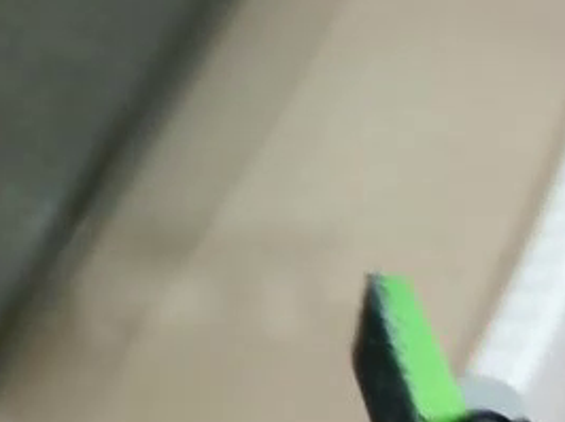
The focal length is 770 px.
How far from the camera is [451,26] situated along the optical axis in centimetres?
32.6

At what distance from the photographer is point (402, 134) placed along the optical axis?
0.32 metres

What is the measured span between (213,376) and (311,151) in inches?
3.92

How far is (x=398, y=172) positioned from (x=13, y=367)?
17.8cm

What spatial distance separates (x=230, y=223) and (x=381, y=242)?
62mm

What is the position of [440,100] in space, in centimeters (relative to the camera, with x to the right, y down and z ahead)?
(6.8, -4.5, 32.3)

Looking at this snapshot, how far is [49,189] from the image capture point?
303 mm

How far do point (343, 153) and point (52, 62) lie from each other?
0.13 meters

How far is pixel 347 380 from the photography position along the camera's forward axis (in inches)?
12.27

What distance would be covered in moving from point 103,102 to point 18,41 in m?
0.05

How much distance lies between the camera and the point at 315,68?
32.0 cm

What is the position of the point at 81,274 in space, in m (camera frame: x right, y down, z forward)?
(-0.081, 0.027, 0.306)

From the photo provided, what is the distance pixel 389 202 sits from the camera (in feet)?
1.04

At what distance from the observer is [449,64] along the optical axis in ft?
1.07

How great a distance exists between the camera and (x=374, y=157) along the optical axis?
1.048 feet

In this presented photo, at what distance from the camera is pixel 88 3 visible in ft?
1.01

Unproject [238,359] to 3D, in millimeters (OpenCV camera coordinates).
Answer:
(-16, 60, 309)

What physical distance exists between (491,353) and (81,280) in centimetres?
16.9
